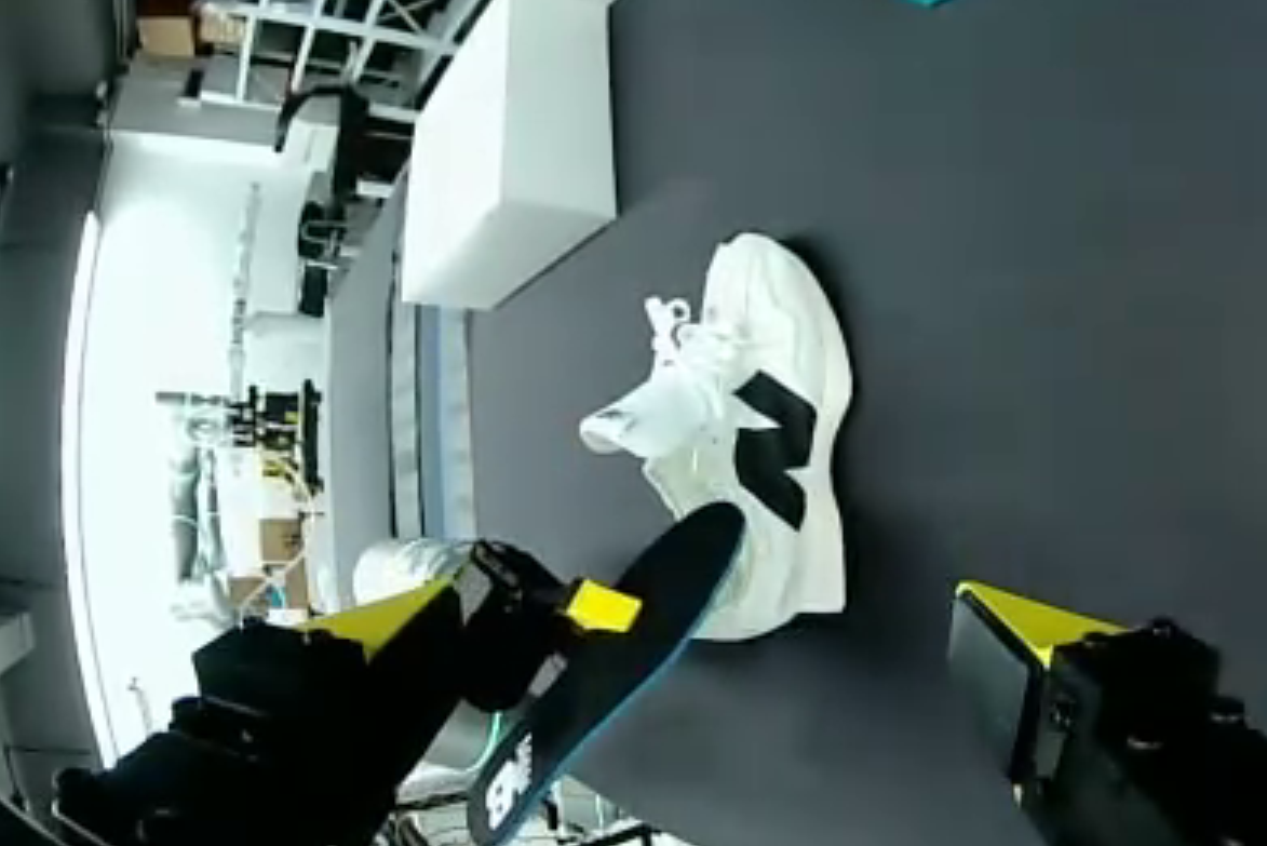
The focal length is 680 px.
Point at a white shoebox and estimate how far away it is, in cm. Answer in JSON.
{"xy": [513, 179], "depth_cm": 64.8}
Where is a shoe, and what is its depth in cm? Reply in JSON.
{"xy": [737, 416], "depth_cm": 44.3}
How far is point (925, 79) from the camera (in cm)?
43.2
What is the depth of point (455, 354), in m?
1.137
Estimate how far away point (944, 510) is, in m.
0.405
